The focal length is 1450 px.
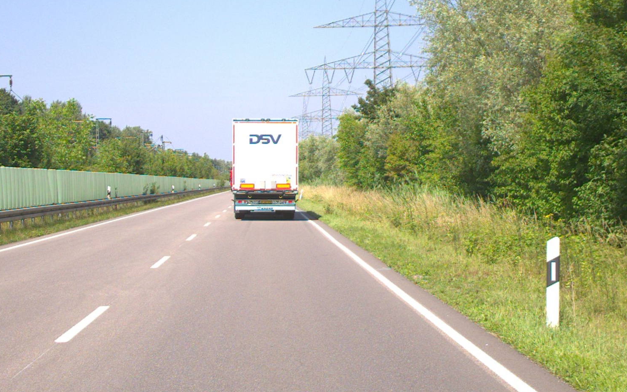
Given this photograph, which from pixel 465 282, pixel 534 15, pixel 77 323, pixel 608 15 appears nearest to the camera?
pixel 77 323

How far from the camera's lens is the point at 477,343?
45.9 feet

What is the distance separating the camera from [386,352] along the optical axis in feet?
43.2

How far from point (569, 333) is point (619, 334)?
0.92m

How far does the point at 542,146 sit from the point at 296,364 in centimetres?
2632

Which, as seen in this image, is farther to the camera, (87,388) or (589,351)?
(589,351)

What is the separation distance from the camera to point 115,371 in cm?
1174

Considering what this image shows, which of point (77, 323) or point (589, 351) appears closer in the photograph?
point (589, 351)

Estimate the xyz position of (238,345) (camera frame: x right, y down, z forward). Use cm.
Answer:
(-70, 140, 1367)

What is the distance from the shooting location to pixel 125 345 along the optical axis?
13581 millimetres

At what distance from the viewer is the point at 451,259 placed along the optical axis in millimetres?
28375

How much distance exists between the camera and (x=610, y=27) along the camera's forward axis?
3042cm

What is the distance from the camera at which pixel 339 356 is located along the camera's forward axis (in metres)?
12.8

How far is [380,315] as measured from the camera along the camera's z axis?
16737 millimetres

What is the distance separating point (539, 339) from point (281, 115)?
4225 centimetres

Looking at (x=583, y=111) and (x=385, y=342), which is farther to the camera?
(x=583, y=111)

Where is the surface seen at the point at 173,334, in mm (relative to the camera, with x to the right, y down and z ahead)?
(-1411, 1381, 14564)

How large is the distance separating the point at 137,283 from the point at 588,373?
11.3 meters

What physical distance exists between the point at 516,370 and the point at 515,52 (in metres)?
32.9

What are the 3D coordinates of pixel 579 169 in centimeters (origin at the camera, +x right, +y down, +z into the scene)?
(621, -62, 3414)

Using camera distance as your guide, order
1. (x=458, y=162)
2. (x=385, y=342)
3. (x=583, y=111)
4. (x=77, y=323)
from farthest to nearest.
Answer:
1. (x=458, y=162)
2. (x=583, y=111)
3. (x=77, y=323)
4. (x=385, y=342)

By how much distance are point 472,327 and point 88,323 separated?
408cm

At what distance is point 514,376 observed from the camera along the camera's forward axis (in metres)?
11.6
